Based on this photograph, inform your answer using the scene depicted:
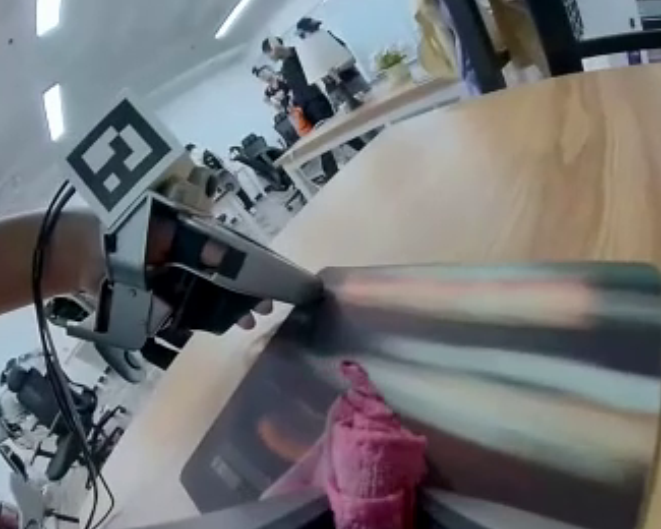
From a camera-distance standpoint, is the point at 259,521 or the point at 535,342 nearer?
the point at 259,521

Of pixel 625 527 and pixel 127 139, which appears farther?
pixel 127 139

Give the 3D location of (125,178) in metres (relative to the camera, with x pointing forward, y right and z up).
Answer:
(0.171, -0.122, 0.055)

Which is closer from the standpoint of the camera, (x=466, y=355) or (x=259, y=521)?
(x=259, y=521)

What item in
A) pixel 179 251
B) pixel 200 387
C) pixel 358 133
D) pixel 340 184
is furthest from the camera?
pixel 358 133

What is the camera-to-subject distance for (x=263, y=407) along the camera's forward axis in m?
0.18

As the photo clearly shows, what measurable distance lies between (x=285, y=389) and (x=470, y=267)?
0.456 ft

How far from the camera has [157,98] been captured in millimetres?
4705

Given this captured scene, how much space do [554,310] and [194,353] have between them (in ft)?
1.14

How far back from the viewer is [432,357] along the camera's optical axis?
0.14 meters

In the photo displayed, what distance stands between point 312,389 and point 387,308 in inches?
2.69

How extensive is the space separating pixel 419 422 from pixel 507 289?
82 millimetres

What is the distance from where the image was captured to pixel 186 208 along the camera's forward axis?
0.20 metres

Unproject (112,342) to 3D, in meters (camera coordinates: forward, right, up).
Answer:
(0.196, -0.159, -0.049)

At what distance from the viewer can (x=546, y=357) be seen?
101 millimetres

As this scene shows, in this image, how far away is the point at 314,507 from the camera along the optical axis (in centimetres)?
7.0

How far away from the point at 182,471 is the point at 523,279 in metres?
0.26

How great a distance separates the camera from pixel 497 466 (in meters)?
0.08

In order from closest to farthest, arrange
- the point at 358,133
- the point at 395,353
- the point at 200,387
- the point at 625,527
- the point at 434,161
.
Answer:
the point at 625,527, the point at 395,353, the point at 200,387, the point at 434,161, the point at 358,133

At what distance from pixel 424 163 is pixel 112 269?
0.32m

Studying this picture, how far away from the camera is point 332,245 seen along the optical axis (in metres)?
0.32

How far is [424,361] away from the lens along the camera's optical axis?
0.14 meters

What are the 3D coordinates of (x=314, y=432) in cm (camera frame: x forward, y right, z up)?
(14.3, -1.1, -8.6)
